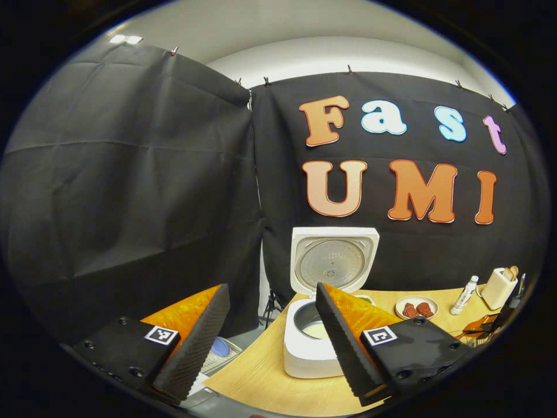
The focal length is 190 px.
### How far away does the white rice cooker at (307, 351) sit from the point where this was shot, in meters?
0.281 m

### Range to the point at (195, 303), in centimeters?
10.3 cm

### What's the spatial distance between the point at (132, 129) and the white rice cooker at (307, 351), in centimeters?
87.4 cm

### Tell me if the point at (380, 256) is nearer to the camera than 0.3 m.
no

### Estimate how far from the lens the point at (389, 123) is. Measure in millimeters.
733 mm

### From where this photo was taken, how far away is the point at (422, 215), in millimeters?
705 mm

